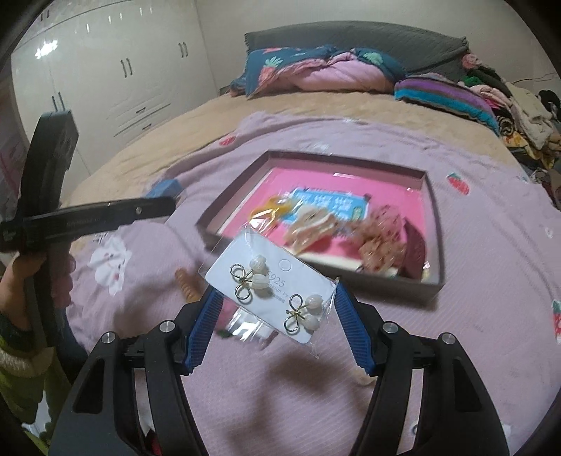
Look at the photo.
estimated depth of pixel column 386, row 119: 59.9 centimetres
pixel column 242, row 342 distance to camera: 19.0 centimetres
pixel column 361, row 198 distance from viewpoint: 31.3 centimetres
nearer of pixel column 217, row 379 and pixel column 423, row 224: Pixel column 217, row 379
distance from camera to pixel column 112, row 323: 21.5 centimetres
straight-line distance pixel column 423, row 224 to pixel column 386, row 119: 52.7 centimetres
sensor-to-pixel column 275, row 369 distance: 16.6 centimetres
